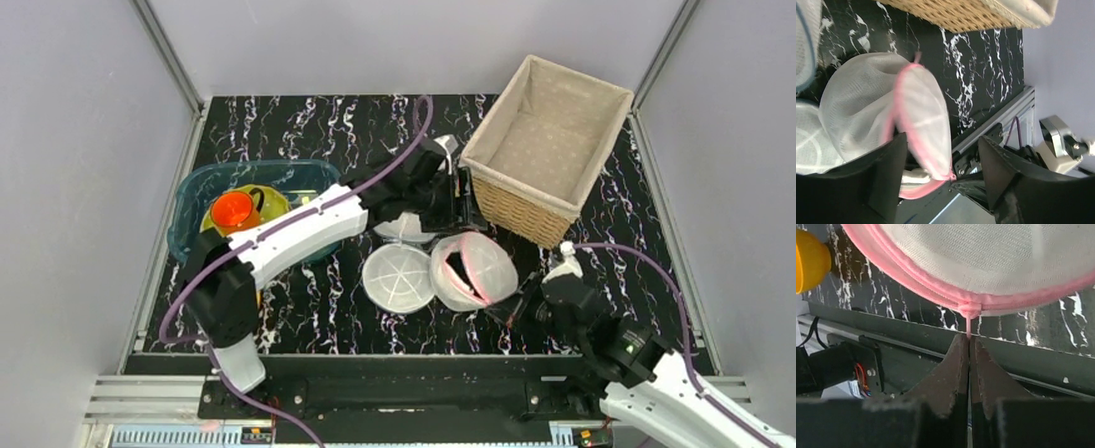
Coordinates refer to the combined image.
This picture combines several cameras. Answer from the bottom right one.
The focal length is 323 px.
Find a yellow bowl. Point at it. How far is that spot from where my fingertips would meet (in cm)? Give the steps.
Where the fingertips would meet: pixel (968, 343), depth ≈ 14.9 cm
Yellow bowl: pixel (803, 257), depth ≈ 49.8 cm
Forward = object depth - fingertip depth = 49.8 - 14.9 = 34.9 cm
Right of the fingertips ≈ -26.1 cm
Down from the fingertips ≈ -8.7 cm
Total distance = √(forward² + right² + down²) = √(34.9² + (-26.1)² + (-8.7)²) = 44.4 cm
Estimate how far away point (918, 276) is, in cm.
13.8
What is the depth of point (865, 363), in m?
0.514
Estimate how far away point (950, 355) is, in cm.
11.9
